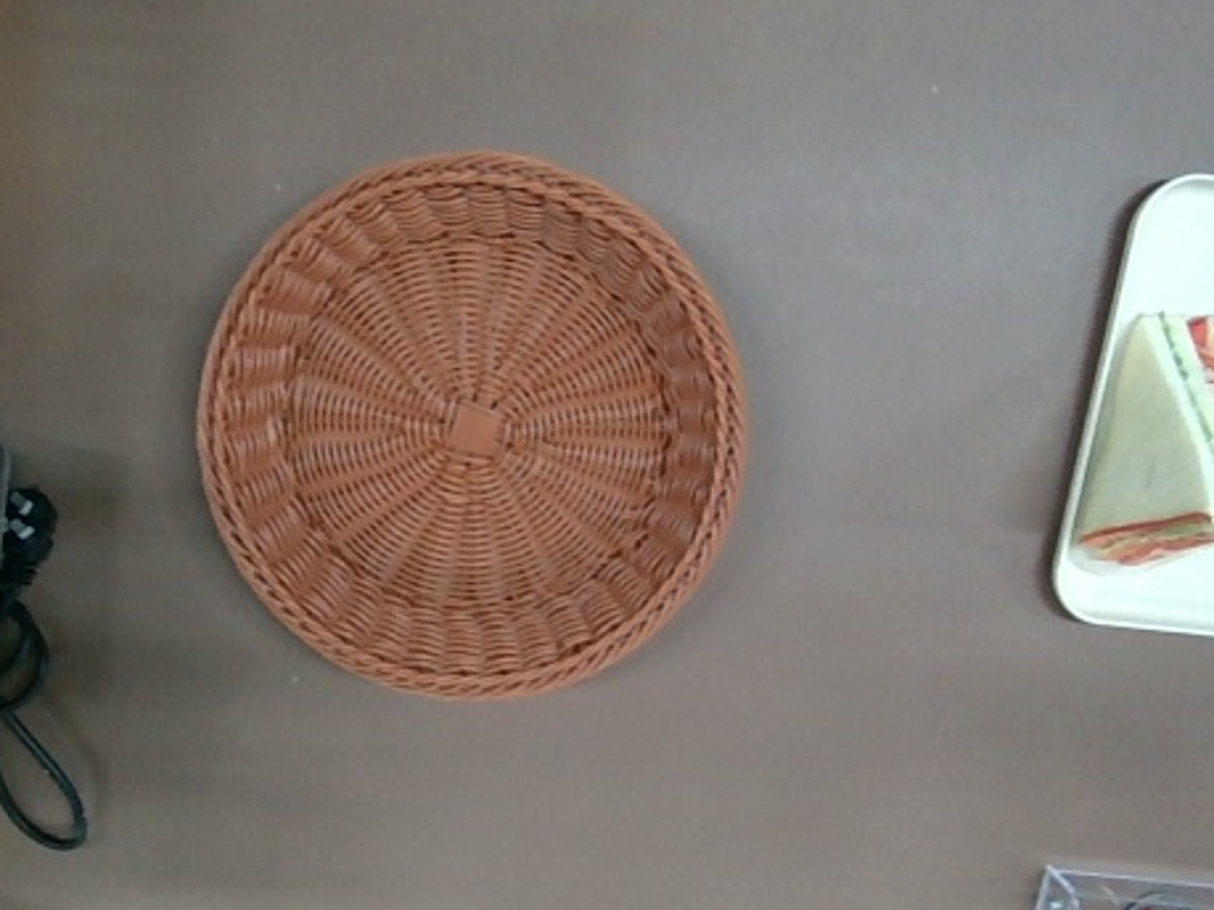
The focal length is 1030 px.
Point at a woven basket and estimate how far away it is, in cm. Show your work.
Pixel: (472, 408)
Edges: (199, 425), (744, 425)
Apparent size = 744 - 199 = 545 px
Real size ~ 29.3 cm
Depth = focal length * real size / apparent size = 1030 * 29.3 / 545 = 55.4 cm
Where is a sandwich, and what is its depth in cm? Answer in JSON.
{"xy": [1183, 480], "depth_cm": 53.6}
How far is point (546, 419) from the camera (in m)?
0.589
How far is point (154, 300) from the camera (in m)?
0.586
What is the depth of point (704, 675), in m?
0.641
